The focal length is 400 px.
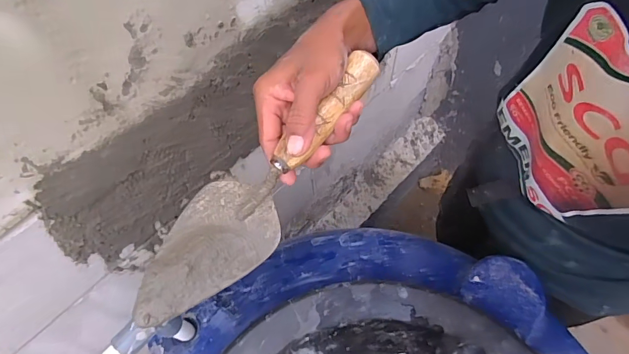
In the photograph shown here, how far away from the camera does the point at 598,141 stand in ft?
0.985

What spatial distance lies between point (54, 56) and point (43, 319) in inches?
15.42

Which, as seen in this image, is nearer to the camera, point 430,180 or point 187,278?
point 187,278

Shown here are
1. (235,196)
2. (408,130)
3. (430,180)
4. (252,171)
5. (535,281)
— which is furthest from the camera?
(430,180)

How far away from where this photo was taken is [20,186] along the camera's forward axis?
1.320ft

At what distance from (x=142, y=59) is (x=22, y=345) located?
17.18 inches

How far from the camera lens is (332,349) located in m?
0.415

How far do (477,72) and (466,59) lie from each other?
48 millimetres

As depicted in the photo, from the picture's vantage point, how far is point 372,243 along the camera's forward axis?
1.845 feet

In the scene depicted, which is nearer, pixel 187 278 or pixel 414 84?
pixel 187 278

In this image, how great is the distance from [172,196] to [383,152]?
0.826 metres

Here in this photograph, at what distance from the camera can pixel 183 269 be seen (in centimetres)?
35.9

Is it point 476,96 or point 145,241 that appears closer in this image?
point 145,241

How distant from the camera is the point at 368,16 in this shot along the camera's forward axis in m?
0.389

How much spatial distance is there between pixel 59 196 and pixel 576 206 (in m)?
0.527

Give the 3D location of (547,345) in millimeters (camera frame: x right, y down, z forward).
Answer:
(287, 207, 497)

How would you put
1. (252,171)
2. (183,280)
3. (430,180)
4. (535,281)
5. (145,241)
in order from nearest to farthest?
(183,280), (535,281), (145,241), (252,171), (430,180)

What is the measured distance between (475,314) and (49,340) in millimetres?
589

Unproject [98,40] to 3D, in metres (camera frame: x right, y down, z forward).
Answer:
(-0.198, -0.125, 0.371)

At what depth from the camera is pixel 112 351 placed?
15.96 inches

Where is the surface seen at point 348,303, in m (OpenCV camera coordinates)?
(0.038, 0.142, 0.452)

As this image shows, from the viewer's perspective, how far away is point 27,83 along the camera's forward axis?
0.346 meters

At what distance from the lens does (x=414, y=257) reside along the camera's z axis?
545 mm
